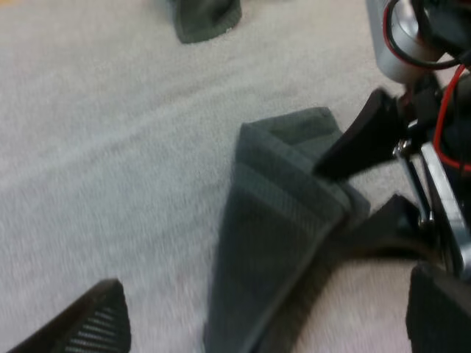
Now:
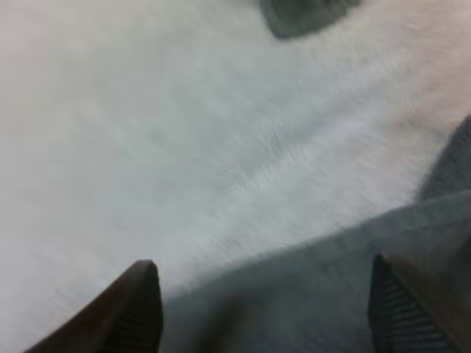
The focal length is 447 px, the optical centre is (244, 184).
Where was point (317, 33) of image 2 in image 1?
[207, 41]
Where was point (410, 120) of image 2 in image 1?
[252, 90]
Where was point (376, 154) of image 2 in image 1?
[230, 105]
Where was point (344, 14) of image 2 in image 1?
[224, 31]
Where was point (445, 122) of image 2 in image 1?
[271, 92]
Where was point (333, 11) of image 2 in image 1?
[217, 29]
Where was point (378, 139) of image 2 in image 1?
[232, 98]
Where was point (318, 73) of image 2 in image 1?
[204, 62]
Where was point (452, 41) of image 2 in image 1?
[284, 51]
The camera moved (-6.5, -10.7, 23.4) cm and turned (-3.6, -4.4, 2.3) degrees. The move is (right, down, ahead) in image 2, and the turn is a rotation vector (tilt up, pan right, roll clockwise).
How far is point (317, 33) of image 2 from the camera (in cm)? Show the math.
In image 1: (207, 41)
Lens distortion: small
Without the rotation = (207, 41) rotated by (3.6, 4.4, -2.3) degrees = (235, 11)
Disparity in x = 235 - 317 = -82 px
Pixels from centre = 235 - 244 = -9 px
Depth = (focal length * move right - pixels from centre * move ahead) / disparity = (447 * (-6.5) - (-9) * 23.4) / (-82) = (-2905.5 - (-210.6)) / (-82) = -2694.9 / (-82) = 32.9 cm
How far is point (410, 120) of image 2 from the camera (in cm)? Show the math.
In image 1: (252, 90)
Lens distortion: small
Without the rotation = (252, 90) rotated by (3.6, 4.4, -2.3) degrees = (282, 59)
Disparity in x = 282 - 410 = -128 px
Pixels from centre = 282 - 244 = 38 px
Depth = (focal length * move right - pixels from centre * move ahead) / disparity = (447 * (-6.5) - 38 * 23.4) / (-128) = (-2905.5 - 889.2) / (-128) = -3794.7 / (-128) = 29.6 cm
